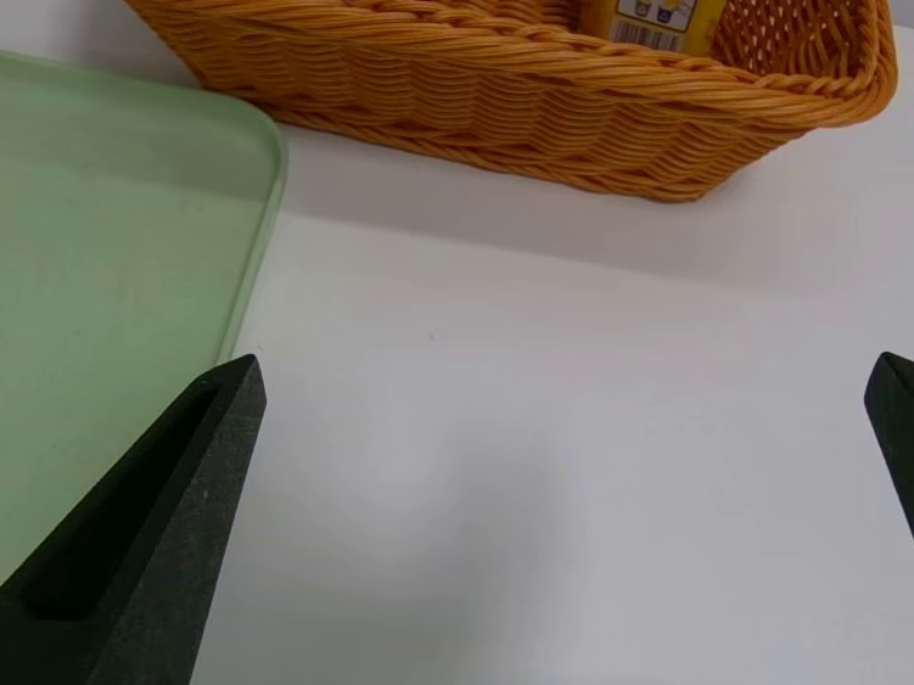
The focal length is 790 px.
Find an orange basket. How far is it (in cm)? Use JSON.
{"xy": [458, 78], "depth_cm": 28.0}
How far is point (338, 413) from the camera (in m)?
0.277
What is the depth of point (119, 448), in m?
0.256
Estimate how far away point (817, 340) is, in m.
0.324
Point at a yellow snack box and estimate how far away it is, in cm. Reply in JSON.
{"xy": [652, 9], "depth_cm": 32.8}
